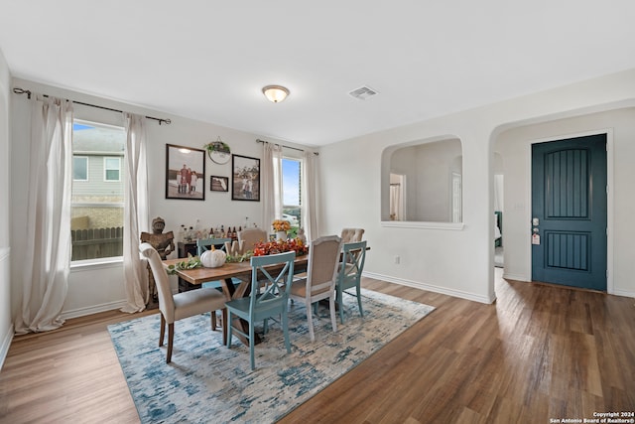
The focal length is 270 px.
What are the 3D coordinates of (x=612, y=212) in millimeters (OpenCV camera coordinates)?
(4234, 14, 3838)

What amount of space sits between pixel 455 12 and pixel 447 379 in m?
2.68

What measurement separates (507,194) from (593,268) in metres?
1.61

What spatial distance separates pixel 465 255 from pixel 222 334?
3313mm

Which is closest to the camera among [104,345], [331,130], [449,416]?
[449,416]

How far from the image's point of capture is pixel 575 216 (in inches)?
166

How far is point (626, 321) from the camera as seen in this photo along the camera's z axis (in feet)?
9.71

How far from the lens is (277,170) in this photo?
5.18 meters

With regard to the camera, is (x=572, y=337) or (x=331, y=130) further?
(x=331, y=130)

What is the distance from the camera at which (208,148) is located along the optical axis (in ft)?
14.1

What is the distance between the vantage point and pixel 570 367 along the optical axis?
2127 mm

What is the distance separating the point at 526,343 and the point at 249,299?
263 centimetres

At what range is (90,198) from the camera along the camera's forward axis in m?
3.36

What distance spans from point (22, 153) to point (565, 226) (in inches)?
289

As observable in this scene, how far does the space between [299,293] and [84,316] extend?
2.69m

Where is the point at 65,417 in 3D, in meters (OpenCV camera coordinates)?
(-1.56, 1.28, 1.66)

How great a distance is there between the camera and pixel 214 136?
441 cm

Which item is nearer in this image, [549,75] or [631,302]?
[549,75]

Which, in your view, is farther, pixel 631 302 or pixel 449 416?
pixel 631 302

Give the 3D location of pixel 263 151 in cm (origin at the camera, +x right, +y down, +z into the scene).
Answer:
(-101, -113, 499)

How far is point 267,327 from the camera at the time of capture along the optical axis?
109 inches

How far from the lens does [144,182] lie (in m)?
3.60

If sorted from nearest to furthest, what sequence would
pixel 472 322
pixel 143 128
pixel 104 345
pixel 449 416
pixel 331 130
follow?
pixel 449 416 → pixel 104 345 → pixel 472 322 → pixel 143 128 → pixel 331 130
